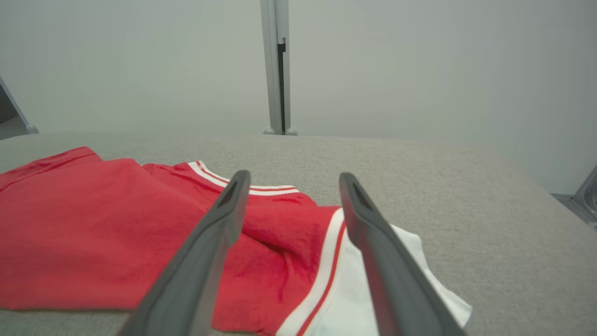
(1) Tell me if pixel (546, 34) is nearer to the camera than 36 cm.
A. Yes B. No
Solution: B.
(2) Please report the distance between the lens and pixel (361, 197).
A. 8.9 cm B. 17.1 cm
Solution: A.
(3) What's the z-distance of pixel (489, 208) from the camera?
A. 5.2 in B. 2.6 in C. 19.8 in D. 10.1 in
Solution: D.
